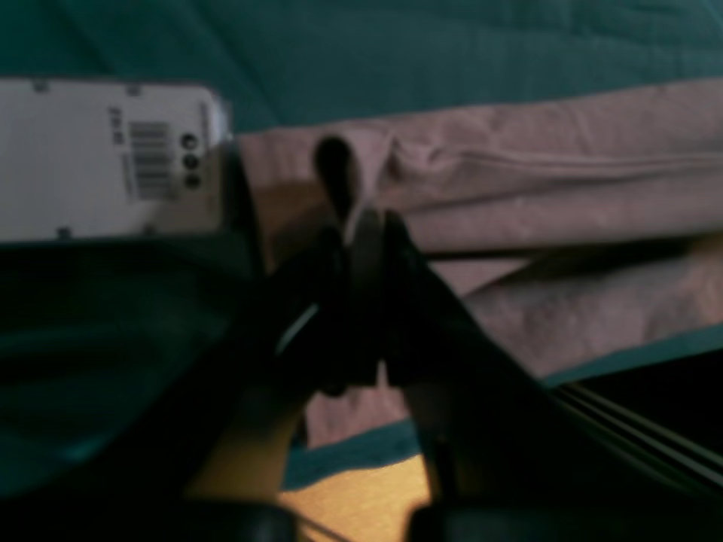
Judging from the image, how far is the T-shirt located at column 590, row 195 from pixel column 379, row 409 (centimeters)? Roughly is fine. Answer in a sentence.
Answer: The direct distance between the T-shirt located at column 590, row 195 and pixel column 379, row 409 works out to 14 cm.
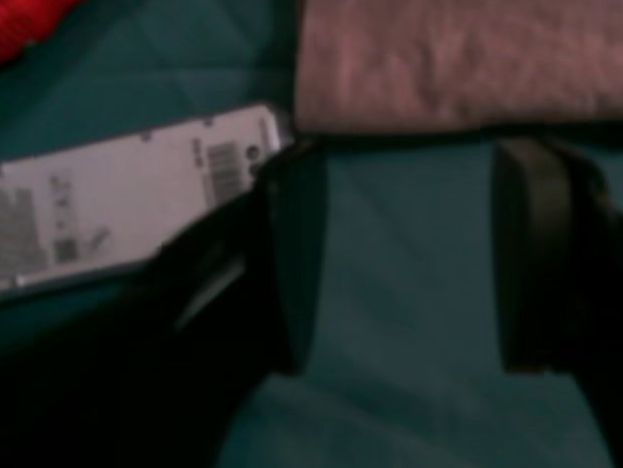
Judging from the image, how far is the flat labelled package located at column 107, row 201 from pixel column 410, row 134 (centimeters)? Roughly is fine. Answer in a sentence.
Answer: The direct distance between the flat labelled package located at column 107, row 201 and pixel column 410, row 134 works out to 11 cm.
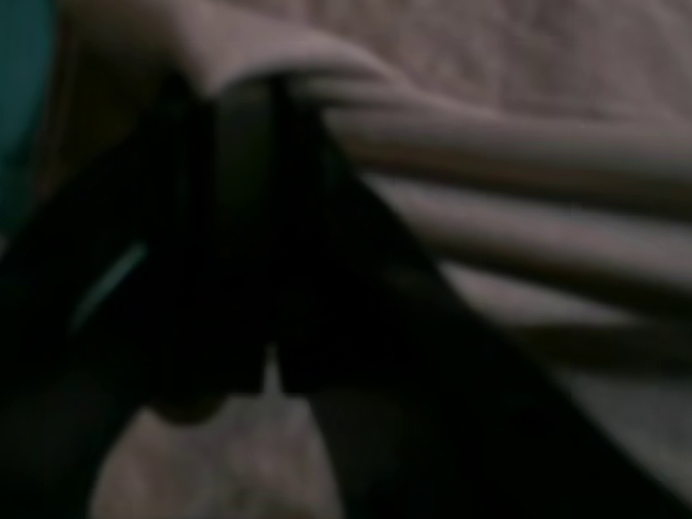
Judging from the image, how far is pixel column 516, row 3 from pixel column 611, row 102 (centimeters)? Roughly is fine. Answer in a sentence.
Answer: The direct distance between pixel column 516, row 3 and pixel column 611, row 102 works out to 3 cm.
